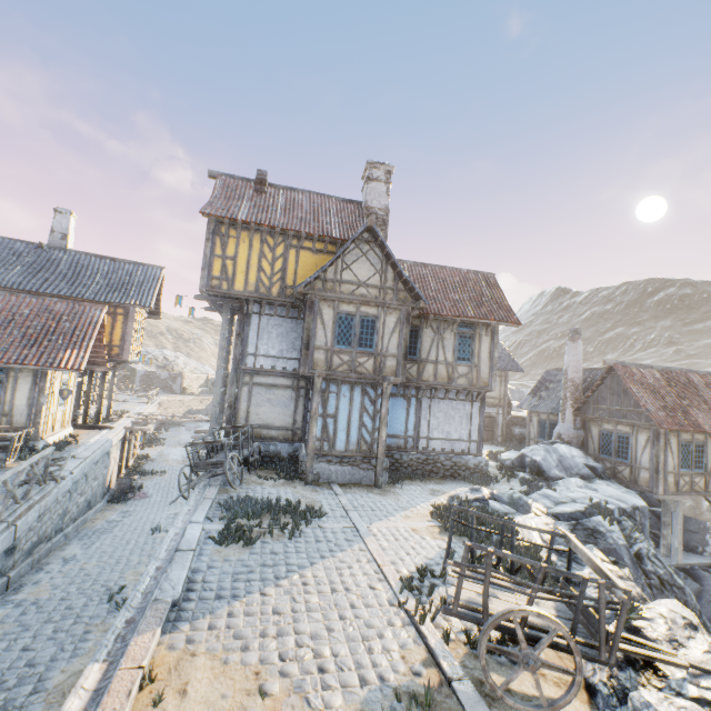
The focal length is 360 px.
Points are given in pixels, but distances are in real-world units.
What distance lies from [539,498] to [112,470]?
2044cm

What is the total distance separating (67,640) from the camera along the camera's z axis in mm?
5961

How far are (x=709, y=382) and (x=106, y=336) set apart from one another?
1295 inches

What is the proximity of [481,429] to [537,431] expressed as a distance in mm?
10230

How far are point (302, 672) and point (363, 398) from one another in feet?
31.4

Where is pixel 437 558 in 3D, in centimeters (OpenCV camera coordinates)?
(186, 462, 811)

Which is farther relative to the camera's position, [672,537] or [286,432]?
[672,537]

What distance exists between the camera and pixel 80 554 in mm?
10289

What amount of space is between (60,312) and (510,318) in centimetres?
1990

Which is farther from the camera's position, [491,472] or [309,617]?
[491,472]

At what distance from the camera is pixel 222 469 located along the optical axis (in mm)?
11812

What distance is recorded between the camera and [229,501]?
10500 millimetres

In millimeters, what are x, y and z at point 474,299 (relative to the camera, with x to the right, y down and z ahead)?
(5553, -2609, 16531)

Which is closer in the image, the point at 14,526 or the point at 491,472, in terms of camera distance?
the point at 14,526

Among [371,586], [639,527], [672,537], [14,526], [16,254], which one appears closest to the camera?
[371,586]

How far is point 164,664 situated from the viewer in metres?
4.56

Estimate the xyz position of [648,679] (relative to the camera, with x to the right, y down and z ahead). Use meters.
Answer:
(3.89, 4.30, 4.72)

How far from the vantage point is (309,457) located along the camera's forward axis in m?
12.9

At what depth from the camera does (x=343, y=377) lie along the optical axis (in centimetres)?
1360

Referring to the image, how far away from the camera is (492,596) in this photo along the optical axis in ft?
17.2

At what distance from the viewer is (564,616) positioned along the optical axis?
5.11 metres

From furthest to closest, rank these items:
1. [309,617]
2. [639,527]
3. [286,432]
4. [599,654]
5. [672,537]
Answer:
[672,537]
[286,432]
[639,527]
[309,617]
[599,654]

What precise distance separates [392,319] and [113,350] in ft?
52.2
